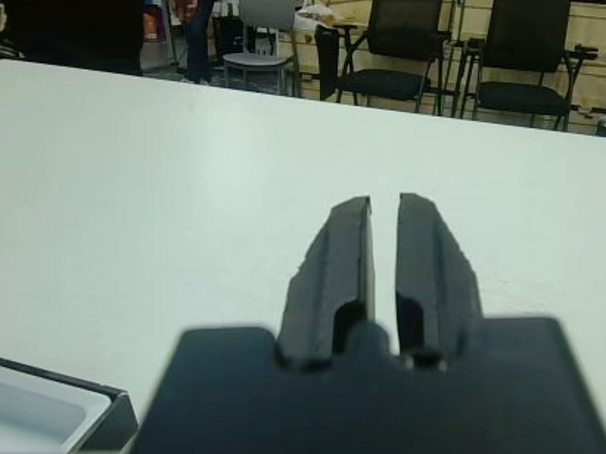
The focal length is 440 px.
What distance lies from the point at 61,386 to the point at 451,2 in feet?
9.396

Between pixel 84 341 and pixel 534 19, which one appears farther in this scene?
pixel 534 19

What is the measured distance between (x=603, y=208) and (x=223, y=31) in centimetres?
347.1

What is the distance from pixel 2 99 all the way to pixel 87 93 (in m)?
0.097

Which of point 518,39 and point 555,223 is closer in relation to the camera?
point 555,223

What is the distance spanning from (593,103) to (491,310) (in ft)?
8.895

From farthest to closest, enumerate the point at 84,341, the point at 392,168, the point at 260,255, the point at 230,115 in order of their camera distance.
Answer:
1. the point at 230,115
2. the point at 392,168
3. the point at 260,255
4. the point at 84,341

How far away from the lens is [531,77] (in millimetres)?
2379

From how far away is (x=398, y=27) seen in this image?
2417 mm

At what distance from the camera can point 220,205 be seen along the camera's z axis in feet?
1.210

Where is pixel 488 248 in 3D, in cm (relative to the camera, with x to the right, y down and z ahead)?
(13.6, 1.6, 30.6)

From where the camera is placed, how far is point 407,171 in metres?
0.428

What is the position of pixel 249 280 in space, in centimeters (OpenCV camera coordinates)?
(-3.2, 3.3, 28.1)

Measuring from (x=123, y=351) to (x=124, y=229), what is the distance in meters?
0.127

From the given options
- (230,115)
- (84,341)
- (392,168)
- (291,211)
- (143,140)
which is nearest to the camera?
(84,341)

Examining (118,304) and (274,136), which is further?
(274,136)

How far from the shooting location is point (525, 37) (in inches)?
85.71

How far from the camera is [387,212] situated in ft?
1.158

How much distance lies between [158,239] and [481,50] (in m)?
2.432

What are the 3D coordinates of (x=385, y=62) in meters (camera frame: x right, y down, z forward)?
(0.498, -1.001, 2.608)

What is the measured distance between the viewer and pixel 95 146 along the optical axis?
1.594 feet

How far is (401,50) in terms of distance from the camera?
7.976 feet

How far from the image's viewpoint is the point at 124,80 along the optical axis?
2.446 feet
